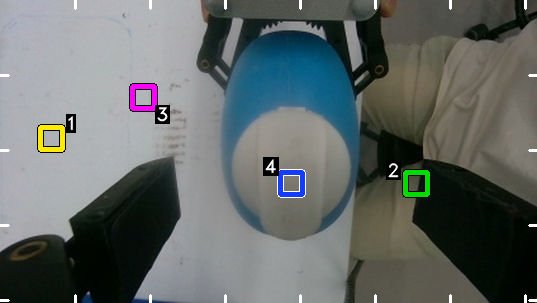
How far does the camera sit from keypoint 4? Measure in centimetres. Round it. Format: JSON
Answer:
{"value_cm": 8}
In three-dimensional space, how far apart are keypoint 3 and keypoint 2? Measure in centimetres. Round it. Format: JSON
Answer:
{"value_cm": 47}
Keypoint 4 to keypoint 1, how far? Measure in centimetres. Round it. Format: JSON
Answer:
{"value_cm": 43}
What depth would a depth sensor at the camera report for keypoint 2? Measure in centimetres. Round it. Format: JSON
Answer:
{"value_cm": 49}
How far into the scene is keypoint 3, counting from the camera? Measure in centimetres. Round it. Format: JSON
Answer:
{"value_cm": 37}
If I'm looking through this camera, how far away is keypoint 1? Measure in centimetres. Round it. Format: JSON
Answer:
{"value_cm": 38}
